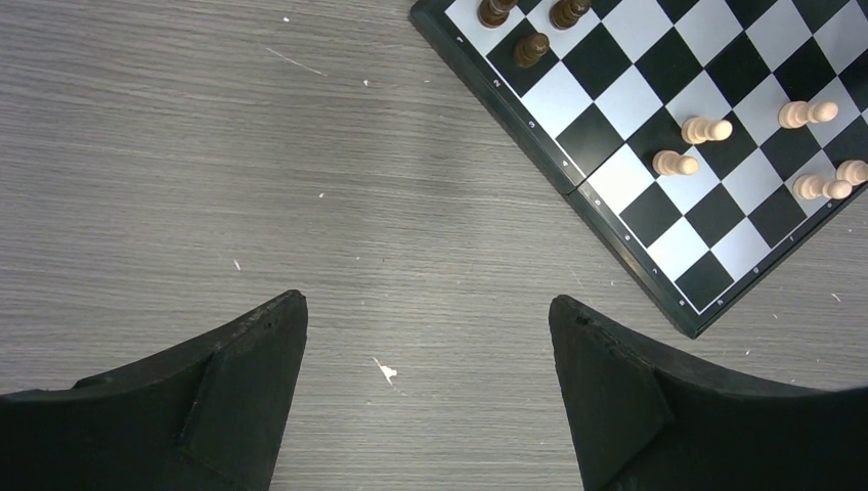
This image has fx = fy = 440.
How much more forward travel do the fingers need to be level with the square black-and-pale-grey checked chessboard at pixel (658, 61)?
(a) 169 millimeters (b) 298 millimeters
(a) 169 millimeters
Looking at this frame, how far are the fingertips from the pale beige pawn at pixel (799, 113)?
(a) 589 millimeters (b) 1288 millimeters (c) 2817 millimeters (d) 269 millimeters
(d) 269 millimeters
Do I correct left or right to get aligned with the square black-and-pale-grey checked chessboard?
(a) left (b) right
(b) right
